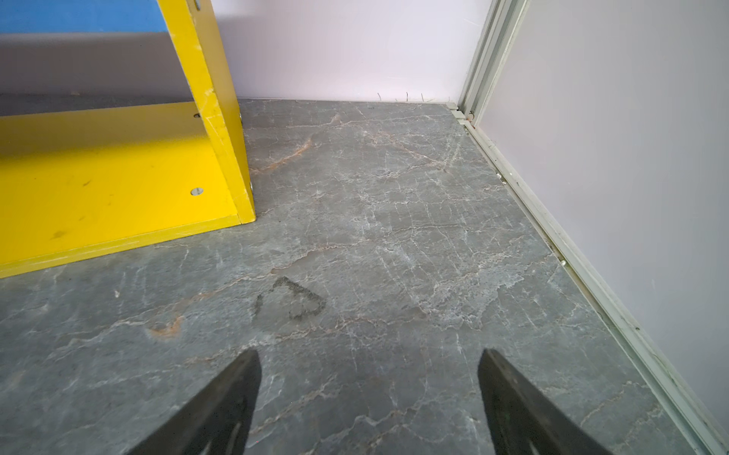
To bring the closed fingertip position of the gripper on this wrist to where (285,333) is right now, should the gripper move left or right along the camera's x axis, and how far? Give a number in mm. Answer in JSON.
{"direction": "left", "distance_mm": 53}

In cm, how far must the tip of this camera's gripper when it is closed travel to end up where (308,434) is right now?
7.7

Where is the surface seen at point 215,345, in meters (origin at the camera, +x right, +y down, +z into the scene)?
(-0.095, 0.073, 0.158)

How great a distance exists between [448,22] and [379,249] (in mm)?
350

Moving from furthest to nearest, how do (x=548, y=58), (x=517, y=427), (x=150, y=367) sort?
(x=548, y=58) → (x=150, y=367) → (x=517, y=427)

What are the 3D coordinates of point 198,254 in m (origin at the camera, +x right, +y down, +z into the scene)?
(-0.131, 0.026, 0.197)

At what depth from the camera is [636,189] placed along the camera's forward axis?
0.22 m

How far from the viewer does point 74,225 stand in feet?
0.62

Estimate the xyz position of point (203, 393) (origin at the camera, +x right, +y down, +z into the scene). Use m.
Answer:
(-0.045, 0.045, 0.069)

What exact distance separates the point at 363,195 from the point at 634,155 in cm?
24.4

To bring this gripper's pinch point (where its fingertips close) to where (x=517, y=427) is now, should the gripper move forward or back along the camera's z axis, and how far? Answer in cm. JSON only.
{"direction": "back", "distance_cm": 2.0}

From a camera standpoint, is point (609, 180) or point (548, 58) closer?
point (609, 180)

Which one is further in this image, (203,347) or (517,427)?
(203,347)

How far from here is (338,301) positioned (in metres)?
0.18

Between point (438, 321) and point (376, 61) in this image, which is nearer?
point (438, 321)

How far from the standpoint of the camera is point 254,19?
1.088ft

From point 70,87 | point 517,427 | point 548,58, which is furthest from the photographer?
point 70,87

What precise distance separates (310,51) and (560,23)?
1.026 feet

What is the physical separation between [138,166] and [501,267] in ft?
1.10

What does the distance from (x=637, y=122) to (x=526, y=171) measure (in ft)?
0.39

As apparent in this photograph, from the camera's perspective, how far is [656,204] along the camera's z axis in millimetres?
210

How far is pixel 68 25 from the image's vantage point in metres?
0.11

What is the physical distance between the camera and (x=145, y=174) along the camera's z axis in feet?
0.75

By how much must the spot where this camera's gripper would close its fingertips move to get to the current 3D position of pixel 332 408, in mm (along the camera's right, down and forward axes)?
(-19, 50, 50)

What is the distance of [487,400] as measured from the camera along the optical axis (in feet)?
0.29

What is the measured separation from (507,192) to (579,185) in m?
0.07

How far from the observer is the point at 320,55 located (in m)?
0.37
